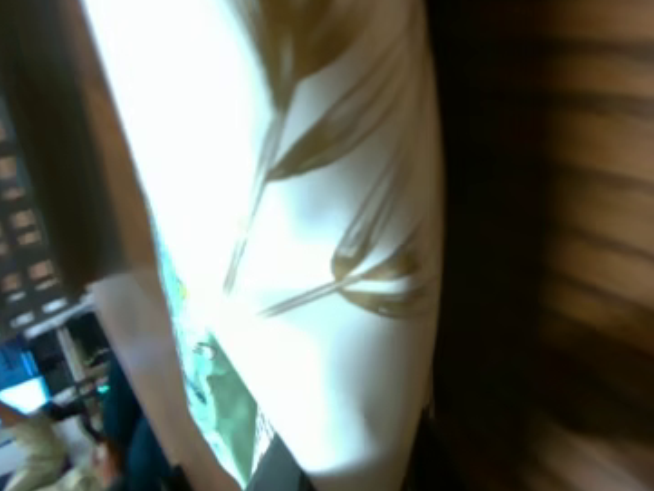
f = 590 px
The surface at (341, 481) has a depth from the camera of 7.5 centimetres.
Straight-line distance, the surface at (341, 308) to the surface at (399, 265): 0.8 centimetres.
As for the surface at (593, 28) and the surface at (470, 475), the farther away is the surface at (470, 475).
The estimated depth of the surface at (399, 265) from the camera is 6.8 centimetres.
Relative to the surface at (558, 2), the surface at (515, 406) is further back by 3.0 centimetres.
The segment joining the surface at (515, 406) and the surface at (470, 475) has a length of 2.5 centimetres.
